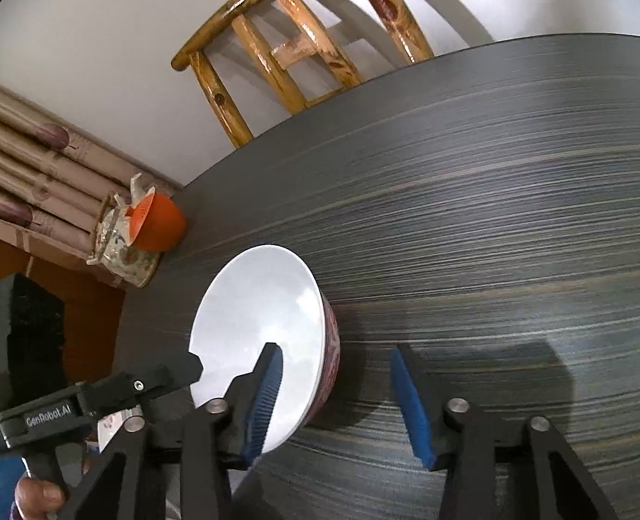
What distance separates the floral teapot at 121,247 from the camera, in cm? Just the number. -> 36.4
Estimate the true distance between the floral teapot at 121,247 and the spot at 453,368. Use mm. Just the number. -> 444
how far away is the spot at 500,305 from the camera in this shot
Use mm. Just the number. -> 116
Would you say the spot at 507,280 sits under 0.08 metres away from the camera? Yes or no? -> no
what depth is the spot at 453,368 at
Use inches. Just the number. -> 4.7
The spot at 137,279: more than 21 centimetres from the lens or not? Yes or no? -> yes
